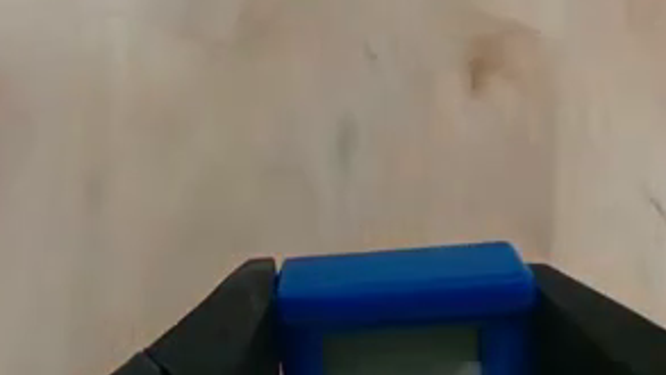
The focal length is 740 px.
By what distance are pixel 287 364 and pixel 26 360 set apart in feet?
0.279

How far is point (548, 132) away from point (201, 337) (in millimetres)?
147

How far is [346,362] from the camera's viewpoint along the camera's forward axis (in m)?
0.093

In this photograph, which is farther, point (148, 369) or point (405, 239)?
point (405, 239)

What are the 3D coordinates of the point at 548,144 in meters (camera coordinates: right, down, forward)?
(0.059, -0.012, 0.202)

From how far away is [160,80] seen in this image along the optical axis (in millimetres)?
180

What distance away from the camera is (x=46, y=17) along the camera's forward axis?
0.582ft

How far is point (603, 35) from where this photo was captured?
0.218 meters

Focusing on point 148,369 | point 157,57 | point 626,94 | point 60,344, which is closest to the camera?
point 148,369

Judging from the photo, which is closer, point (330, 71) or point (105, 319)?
point (105, 319)

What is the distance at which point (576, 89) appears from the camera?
0.209 metres

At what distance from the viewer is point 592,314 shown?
0.285 ft

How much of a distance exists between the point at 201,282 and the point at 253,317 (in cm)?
8.5

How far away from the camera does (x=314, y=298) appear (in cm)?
9.2

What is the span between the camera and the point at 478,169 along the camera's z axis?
0.194m

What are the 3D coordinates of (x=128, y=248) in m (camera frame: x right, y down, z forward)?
(-0.046, 0.014, 0.166)

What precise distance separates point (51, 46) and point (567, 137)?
137 millimetres

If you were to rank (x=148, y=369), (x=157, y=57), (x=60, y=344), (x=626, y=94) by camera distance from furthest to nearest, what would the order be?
(x=626, y=94) → (x=157, y=57) → (x=60, y=344) → (x=148, y=369)

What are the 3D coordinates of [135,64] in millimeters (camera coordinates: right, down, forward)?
(-49, -30, 179)

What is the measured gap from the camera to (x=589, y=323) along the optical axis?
8.4cm

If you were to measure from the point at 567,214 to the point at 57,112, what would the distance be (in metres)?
0.131

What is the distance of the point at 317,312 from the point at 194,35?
0.373 feet

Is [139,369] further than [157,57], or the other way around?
[157,57]
